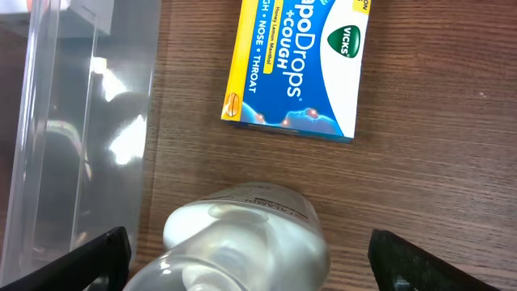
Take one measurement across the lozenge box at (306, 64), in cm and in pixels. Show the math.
True size ~ 7.5 cm
Opposite edges: (234, 55), (359, 71)
Size in pixels = sqrt((359 - 234)**2 + (71 - 55)**2) = 126 px
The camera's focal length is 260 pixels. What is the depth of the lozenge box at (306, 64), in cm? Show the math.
Distance from the camera = focal length * true size / size in pixels = 260 * 7.5 / 126 = 15.5 cm
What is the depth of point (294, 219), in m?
0.091
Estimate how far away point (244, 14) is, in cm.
16.3
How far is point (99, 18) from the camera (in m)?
0.193
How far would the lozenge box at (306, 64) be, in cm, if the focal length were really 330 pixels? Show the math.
Distance from the camera = focal length * true size / size in pixels = 330 * 7.5 / 126 = 19.6 cm
